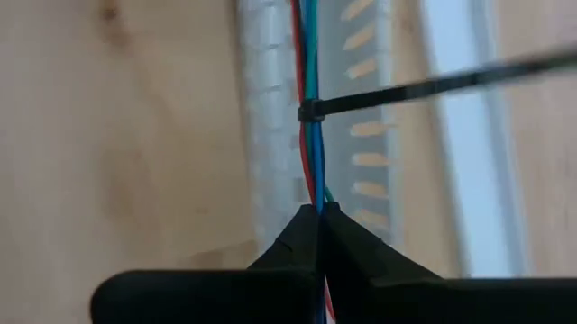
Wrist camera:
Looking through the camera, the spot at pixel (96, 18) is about 12.0 centimeters away.
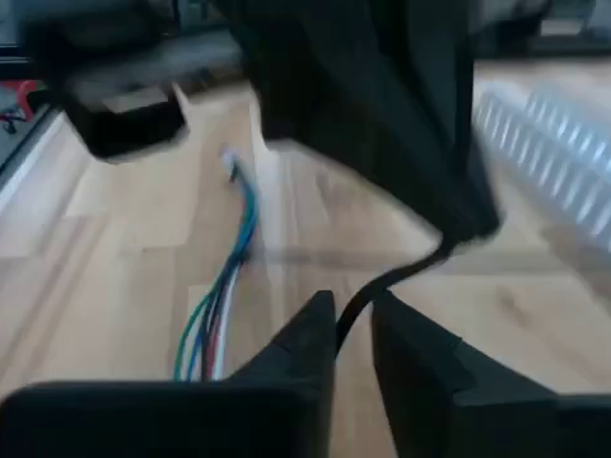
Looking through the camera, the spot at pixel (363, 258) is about 24.8 centimeters away.
